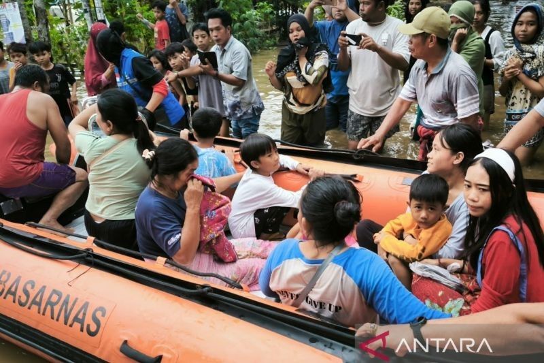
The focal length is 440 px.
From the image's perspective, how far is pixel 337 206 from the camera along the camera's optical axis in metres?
1.41

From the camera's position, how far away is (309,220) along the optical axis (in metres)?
1.47

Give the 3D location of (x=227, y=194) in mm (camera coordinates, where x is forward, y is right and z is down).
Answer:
(3162, -321, 93)

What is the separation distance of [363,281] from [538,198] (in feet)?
4.65

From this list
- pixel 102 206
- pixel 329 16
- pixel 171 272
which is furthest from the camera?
pixel 329 16

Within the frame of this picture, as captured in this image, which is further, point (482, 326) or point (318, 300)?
point (318, 300)

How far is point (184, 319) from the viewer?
69.9 inches

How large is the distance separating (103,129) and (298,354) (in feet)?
5.44

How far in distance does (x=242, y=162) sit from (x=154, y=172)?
122 centimetres

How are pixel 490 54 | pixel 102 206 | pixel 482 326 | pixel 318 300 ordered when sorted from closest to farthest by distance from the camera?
1. pixel 482 326
2. pixel 318 300
3. pixel 102 206
4. pixel 490 54

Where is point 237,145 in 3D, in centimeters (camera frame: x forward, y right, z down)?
(354, -28, -29)

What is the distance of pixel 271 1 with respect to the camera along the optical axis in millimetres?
12930

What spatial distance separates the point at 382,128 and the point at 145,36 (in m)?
10.1

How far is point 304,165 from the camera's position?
3.04 meters

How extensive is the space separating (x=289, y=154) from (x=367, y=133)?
91 centimetres

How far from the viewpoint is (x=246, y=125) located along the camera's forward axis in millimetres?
4250

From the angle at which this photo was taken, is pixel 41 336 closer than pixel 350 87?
Yes

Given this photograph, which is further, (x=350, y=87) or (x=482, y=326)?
(x=350, y=87)

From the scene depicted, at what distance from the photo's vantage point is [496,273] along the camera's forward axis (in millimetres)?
1425

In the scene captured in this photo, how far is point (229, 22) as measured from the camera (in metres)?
3.91

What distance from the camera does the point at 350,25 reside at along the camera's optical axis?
12.0 ft

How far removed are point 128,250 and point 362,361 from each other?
1245mm

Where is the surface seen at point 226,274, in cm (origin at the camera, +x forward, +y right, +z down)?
(226, -24, 48)
